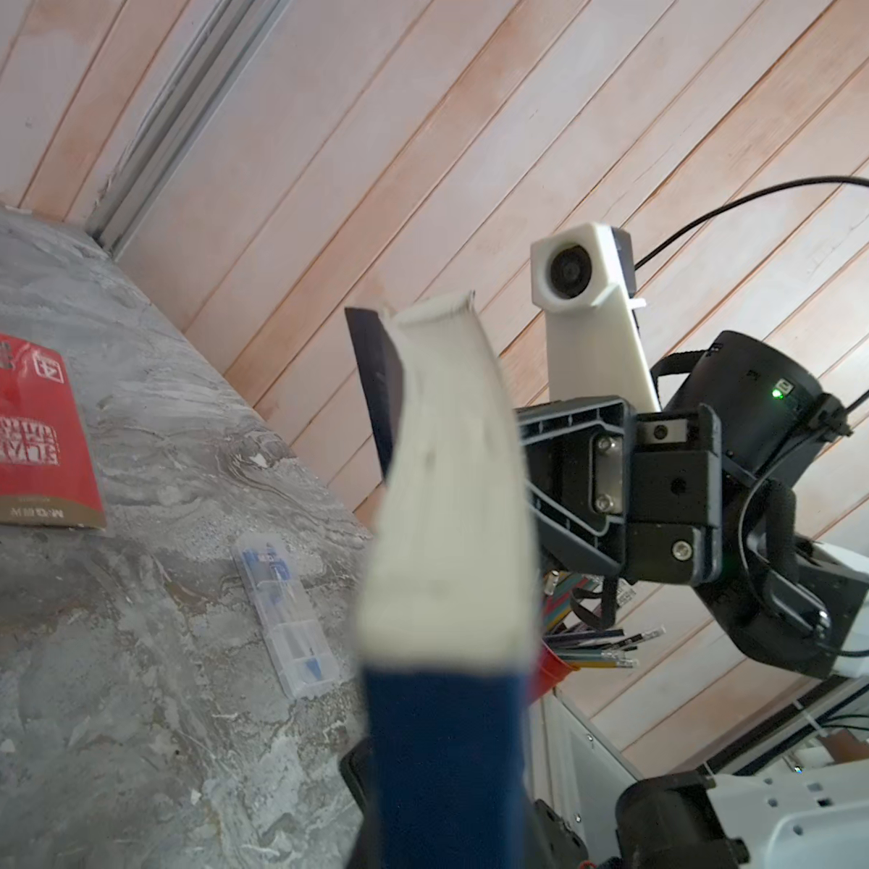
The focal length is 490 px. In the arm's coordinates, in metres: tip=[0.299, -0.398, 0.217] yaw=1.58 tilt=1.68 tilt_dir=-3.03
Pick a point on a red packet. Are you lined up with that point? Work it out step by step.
Red packet: at (13, 463)
Going straight down, the gripper lands: below the picture
Error right in the picture ≈ -0.175 m
Error up in the picture ≈ 0.202 m
Picture right, in the arm's axes = (cos(yaw), sin(yaw)) = (cos(1.58), sin(1.58)) = (-0.009, 1.000)
Picture up, in the arm's axes = (-sin(yaw), cos(yaw)) = (-1.000, -0.009)
Move = error right × picture right + error up × picture up = -0.175 × (-0.009, 1.000) + 0.202 × (-1.000, -0.009) = (-0.200, -0.177) m
Target = tip + move = (0.299, -0.398) + (-0.200, -0.177) = (0.099, -0.575) m
Length of the move = √((-0.200)² + (-0.177)²) = 0.267 m
Lined up (within 0.02 m)? 0.267 ≥ 0.02, so no
